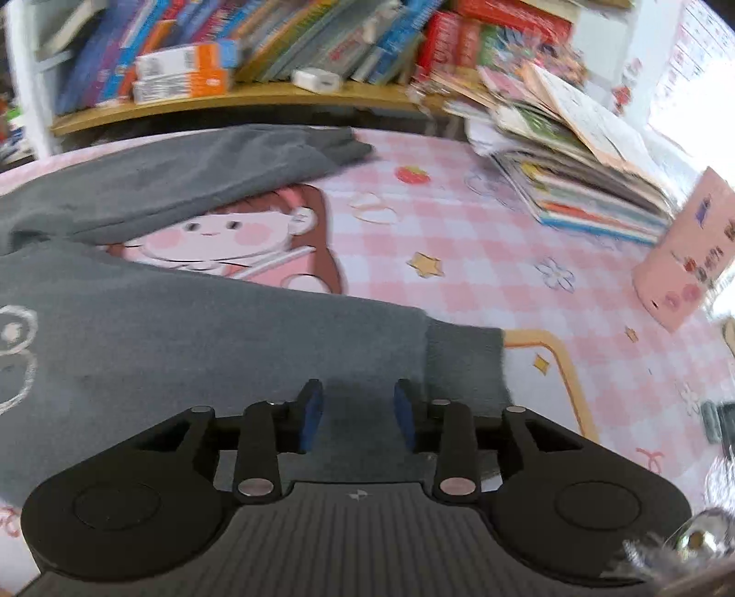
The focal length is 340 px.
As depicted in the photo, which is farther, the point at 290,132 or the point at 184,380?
the point at 290,132

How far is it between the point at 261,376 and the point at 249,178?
0.211 m

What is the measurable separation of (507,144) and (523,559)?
14.25 inches

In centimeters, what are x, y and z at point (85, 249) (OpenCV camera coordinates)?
(-22.0, -4.6, 21.4)

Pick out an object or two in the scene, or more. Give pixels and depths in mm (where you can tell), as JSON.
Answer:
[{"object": "sweatshirt", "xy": [184, 340], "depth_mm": 172}, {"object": "pink cup", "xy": [689, 262]}]

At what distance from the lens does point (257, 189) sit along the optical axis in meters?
0.290

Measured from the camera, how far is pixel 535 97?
309mm

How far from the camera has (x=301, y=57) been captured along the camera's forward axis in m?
0.398

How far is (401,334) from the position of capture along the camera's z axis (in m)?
0.165

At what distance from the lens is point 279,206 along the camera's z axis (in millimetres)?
285

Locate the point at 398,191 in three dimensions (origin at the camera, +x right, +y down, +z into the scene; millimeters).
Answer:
(42, -111, 318)

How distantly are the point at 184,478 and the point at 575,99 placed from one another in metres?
0.528

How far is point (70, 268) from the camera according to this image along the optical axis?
19.8cm

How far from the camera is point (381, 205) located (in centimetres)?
30.0

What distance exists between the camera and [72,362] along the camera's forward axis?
156 millimetres

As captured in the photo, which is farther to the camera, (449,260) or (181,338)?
(449,260)

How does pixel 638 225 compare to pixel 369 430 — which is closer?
pixel 369 430

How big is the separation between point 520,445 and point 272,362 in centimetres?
11.6
